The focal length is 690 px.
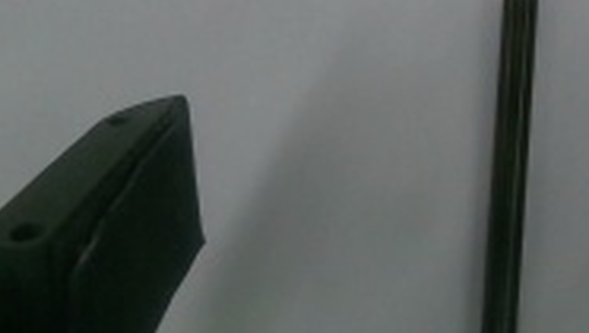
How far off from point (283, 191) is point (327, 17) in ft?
0.129

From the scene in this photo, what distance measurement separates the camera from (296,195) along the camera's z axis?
0.152 metres

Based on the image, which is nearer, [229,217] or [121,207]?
[121,207]

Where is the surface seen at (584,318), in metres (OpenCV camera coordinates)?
(0.063, 0.033, 0.147)

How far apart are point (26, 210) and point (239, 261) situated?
0.278 feet

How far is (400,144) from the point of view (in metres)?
0.149

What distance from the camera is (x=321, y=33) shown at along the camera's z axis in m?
0.150

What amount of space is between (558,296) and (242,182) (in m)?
0.073

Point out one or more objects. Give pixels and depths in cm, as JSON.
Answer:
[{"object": "brush", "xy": [511, 185], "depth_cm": 14.5}]

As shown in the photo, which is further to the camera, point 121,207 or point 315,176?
point 315,176

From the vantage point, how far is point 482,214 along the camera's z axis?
148 millimetres

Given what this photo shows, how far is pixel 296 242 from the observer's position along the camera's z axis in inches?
6.00

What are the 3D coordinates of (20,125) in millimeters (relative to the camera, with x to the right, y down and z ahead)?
(-58, -10, 158)

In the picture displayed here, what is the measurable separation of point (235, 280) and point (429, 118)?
0.054 meters

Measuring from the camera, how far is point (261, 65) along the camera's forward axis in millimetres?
152

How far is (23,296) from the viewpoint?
0.067 m

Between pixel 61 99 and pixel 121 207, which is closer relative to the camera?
pixel 121 207

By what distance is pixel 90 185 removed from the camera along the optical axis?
0.249ft
